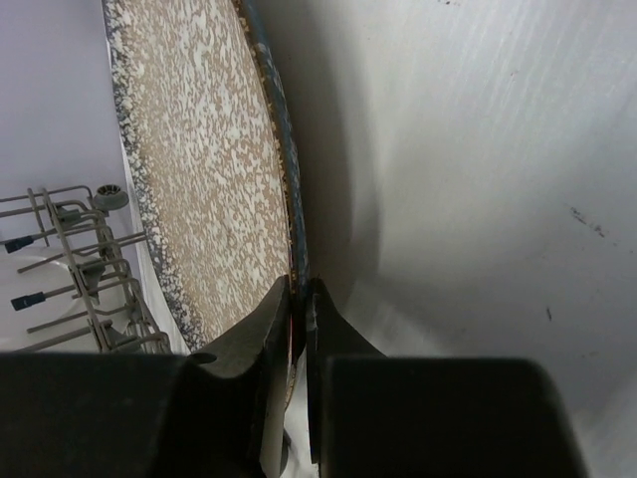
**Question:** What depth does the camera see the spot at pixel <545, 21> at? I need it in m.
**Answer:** 0.08 meters

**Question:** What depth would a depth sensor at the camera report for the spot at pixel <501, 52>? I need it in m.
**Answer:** 0.08 meters

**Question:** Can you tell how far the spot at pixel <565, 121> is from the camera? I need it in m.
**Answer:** 0.08 meters

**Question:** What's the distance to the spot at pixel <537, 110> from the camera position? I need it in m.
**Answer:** 0.08 meters

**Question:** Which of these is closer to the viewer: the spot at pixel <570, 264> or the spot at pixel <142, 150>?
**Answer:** The spot at pixel <570, 264>

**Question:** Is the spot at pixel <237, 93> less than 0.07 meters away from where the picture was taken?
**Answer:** Nope

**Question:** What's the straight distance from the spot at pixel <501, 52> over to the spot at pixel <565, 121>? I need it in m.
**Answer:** 0.02 meters

